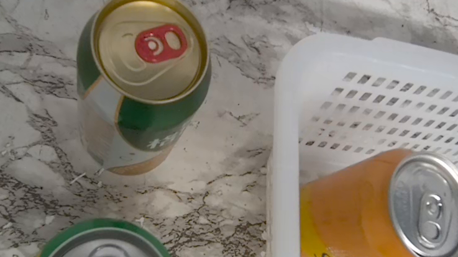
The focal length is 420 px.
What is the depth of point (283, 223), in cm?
19.6
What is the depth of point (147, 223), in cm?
28.1
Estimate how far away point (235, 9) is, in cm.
34.5
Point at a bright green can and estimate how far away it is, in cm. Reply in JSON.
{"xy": [140, 46], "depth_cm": 18.8}
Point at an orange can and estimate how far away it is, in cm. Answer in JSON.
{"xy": [389, 211], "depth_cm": 19.6}
